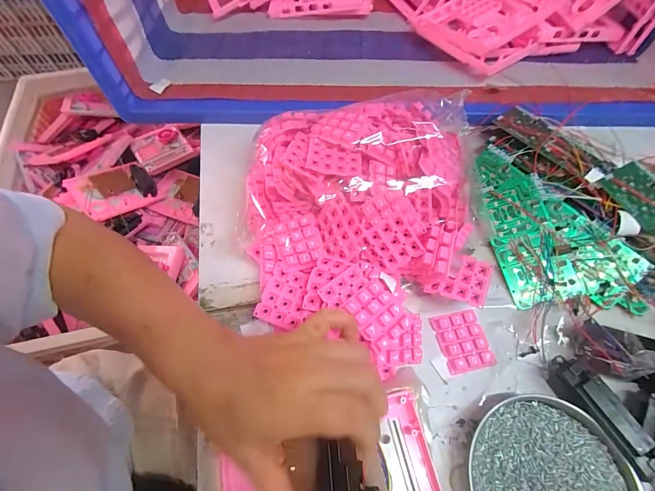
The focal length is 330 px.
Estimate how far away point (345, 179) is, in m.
0.339
